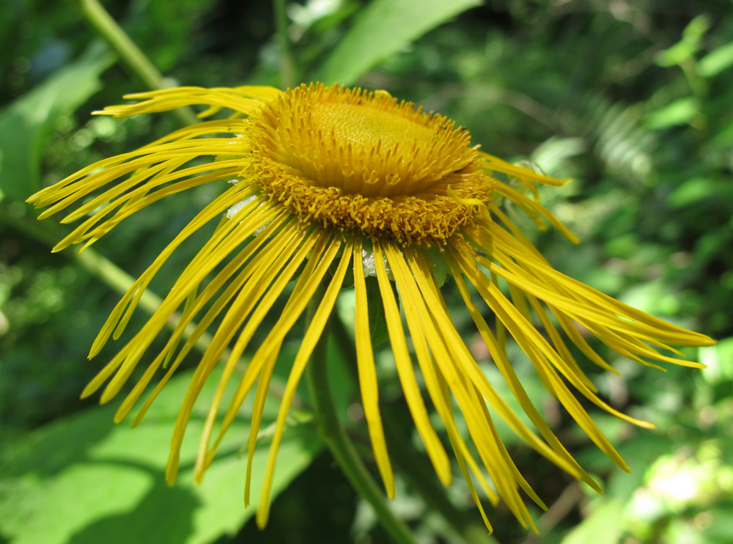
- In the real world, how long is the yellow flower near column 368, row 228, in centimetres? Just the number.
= 8.3
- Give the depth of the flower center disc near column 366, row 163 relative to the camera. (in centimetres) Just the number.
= 8.4
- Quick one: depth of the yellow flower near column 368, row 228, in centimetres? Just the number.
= 8.2
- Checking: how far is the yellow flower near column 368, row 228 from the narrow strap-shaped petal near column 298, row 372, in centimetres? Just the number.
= 2.3
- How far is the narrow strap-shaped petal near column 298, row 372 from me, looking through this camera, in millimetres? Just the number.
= 67
